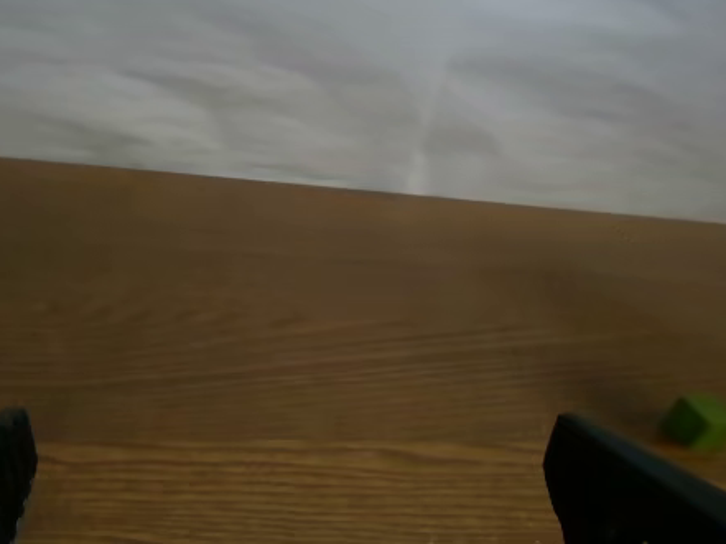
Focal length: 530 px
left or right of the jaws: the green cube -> right
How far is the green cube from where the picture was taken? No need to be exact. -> approx. 14 inches
